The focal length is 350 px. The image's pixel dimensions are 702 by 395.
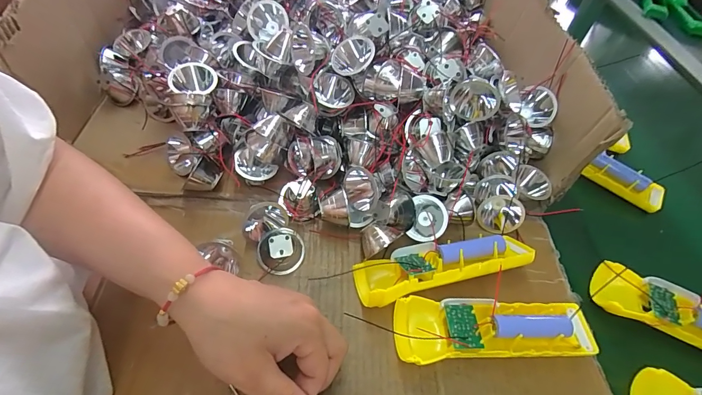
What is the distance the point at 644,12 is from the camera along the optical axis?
0.652 metres

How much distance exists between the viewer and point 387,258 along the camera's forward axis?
324 mm

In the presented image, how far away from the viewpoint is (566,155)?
0.342 m

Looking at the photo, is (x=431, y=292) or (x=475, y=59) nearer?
(x=431, y=292)

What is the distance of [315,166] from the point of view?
0.339m

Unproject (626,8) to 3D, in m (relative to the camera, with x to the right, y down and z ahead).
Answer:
(0.532, -0.366, 0.684)

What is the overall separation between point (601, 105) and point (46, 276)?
0.424 metres

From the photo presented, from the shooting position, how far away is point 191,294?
21.2 cm

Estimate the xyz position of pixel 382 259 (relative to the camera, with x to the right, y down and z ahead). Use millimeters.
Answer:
(29, 56, 320)

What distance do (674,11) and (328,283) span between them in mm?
813

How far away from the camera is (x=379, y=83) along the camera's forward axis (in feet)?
1.112

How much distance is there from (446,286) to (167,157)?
0.298 meters

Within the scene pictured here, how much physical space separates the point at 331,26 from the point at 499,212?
0.254 meters

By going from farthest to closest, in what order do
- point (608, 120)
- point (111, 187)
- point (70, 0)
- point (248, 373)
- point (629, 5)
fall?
point (629, 5) > point (70, 0) > point (608, 120) > point (111, 187) > point (248, 373)

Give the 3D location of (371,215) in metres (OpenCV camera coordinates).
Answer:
(0.020, 0.017, 0.335)

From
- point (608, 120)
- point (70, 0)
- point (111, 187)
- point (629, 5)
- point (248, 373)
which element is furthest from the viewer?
point (629, 5)

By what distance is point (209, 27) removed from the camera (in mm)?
401

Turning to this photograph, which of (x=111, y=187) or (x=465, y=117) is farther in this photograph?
(x=465, y=117)

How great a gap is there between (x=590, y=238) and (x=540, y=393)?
0.690ft

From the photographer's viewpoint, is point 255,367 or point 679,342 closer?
point 255,367

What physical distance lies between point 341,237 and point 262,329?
15.0 cm

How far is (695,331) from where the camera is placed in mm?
297

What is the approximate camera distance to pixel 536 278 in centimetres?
33.1
